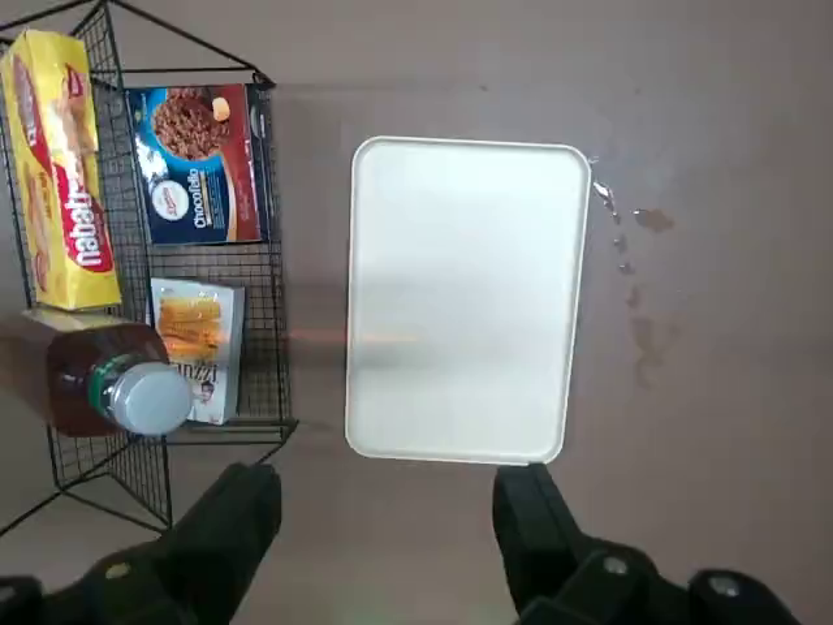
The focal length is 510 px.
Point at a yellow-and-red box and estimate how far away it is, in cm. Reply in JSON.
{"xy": [59, 169], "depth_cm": 36.1}
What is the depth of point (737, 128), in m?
0.555
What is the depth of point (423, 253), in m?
0.585
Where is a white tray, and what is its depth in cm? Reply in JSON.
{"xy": [462, 298], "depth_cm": 59.4}
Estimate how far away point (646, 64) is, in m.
0.546
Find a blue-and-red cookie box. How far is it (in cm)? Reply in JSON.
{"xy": [195, 162], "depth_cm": 51.2}
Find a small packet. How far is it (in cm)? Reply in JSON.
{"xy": [195, 347], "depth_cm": 55.9}
